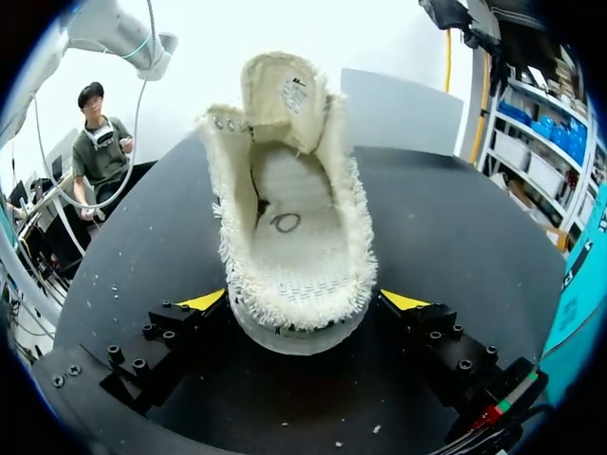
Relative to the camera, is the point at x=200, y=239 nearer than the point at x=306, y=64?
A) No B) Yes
A) No
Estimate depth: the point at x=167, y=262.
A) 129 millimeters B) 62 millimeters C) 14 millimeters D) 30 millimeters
A) 129 millimeters
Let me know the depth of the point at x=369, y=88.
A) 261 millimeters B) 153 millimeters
A) 261 millimeters
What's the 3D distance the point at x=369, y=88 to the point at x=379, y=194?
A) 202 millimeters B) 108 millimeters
A) 202 millimeters
